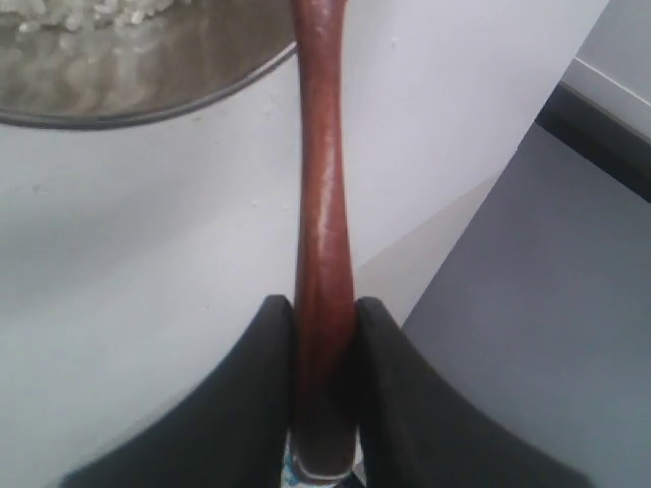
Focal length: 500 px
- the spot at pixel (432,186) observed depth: 536 millimeters
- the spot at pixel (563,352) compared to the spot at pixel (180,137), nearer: The spot at pixel (180,137)
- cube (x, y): No cube visible
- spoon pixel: (323,233)
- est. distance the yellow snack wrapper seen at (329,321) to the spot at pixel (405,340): No yellow snack wrapper in this image
